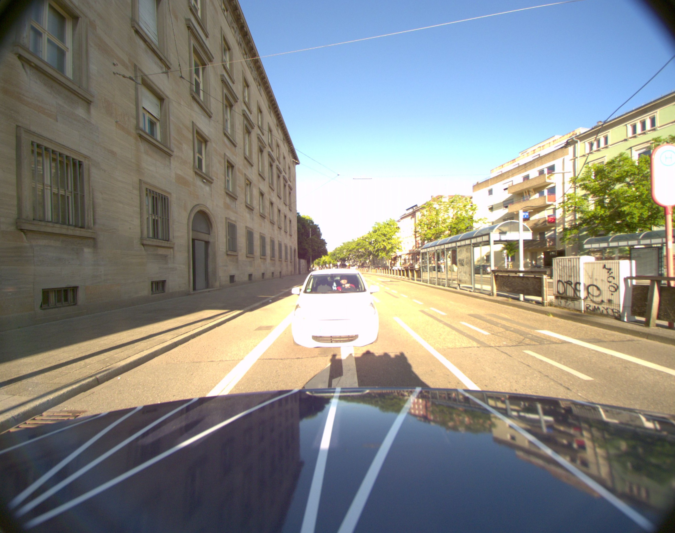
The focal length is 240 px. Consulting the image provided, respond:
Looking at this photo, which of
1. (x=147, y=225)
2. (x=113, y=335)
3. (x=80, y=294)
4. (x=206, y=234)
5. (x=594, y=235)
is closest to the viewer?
(x=113, y=335)

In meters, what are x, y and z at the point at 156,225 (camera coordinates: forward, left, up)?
(10.15, 7.79, 1.85)

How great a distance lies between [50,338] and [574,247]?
4175cm

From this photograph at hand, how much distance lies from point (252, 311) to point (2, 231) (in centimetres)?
625

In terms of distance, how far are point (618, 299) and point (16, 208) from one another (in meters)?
13.8

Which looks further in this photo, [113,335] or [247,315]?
[247,315]

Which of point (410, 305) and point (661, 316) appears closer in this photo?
point (661, 316)

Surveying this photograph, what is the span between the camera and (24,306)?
560 centimetres

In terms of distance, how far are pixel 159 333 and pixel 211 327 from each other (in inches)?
45.4

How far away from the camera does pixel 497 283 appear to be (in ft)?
30.6

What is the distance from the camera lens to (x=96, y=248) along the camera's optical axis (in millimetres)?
7293

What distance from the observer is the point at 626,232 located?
66.7 ft

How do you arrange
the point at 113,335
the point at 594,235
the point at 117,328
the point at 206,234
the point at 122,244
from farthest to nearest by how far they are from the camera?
the point at 594,235 → the point at 206,234 → the point at 122,244 → the point at 117,328 → the point at 113,335

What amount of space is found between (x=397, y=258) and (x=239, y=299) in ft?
216

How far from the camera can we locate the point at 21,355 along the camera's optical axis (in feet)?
14.3

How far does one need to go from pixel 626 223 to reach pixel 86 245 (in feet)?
115

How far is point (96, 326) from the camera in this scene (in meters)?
6.36

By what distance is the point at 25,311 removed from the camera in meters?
5.60

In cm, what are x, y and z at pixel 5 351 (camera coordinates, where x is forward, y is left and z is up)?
(452, 637, -158)

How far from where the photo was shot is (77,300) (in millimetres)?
6732

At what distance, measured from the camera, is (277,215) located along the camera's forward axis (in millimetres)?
28605

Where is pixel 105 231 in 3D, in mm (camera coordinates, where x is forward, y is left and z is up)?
(7555, 7423, 1193)

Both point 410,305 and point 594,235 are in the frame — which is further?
point 594,235
